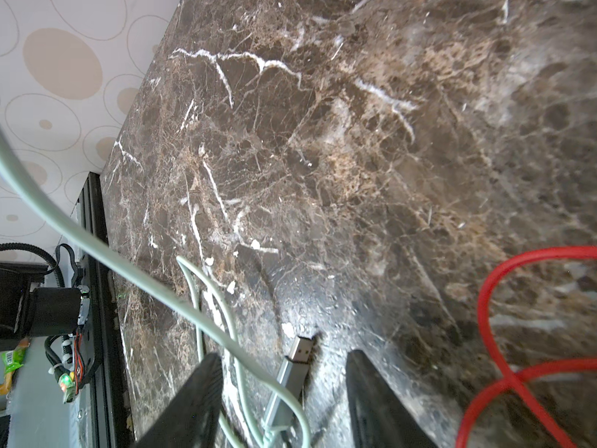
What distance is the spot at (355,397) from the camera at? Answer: 8.4 centimetres
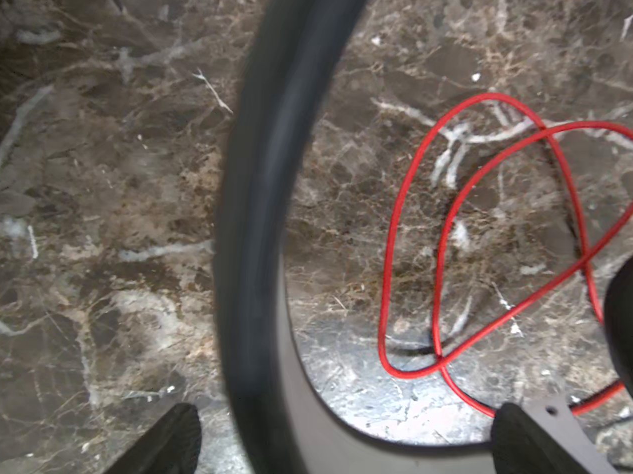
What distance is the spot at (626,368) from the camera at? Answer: 10.6 centimetres
